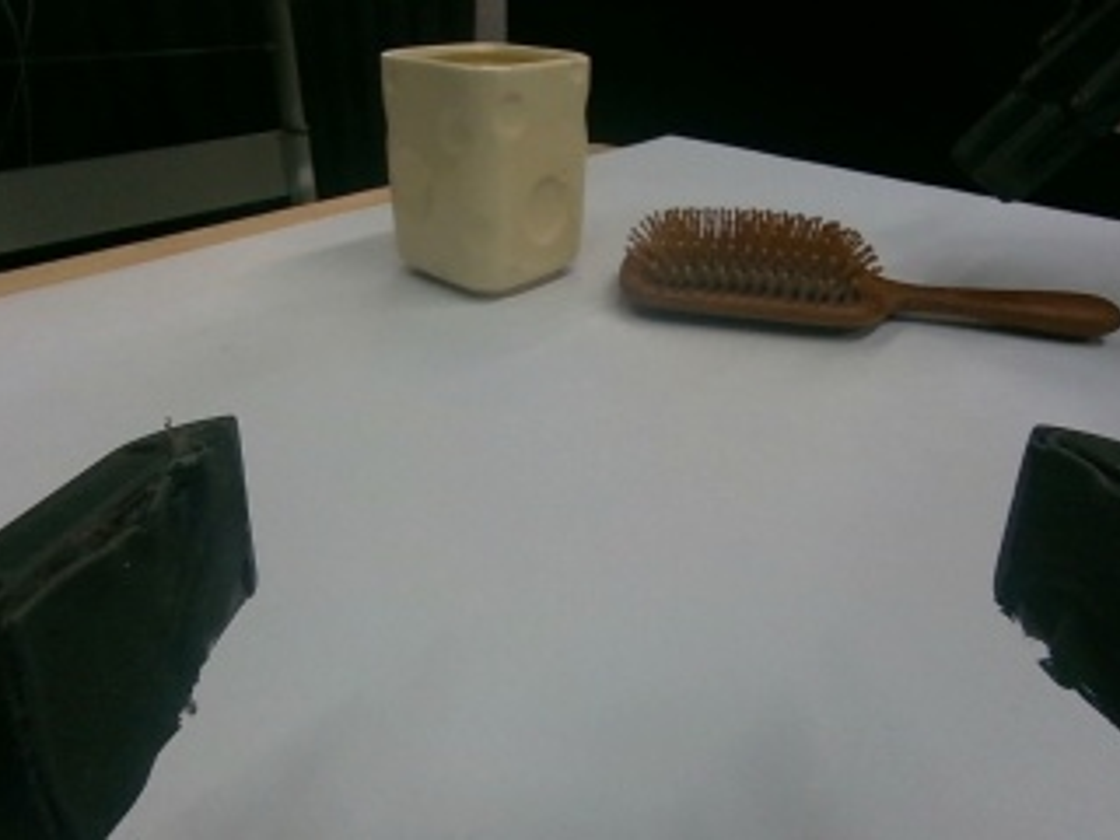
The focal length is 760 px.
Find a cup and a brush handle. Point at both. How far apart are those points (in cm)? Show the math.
Cup: at (484, 99), depth ≈ 33.5 cm
Brush handle: at (1055, 313), depth ≈ 36.1 cm
Difference in the image plane ≈ 28.5 cm
Depth difference = 36.1 - 33.5 = 2.6 cm
Distance = sqrt(difference in the image plane^2 + depth difference^2) = sqrt(28.5^2 + 2.6^2) = 28.6 cm
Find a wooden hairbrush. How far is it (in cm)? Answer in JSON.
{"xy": [778, 267], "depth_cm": 34.8}
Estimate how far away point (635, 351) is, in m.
0.343
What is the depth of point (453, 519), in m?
0.239
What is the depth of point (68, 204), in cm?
154.2
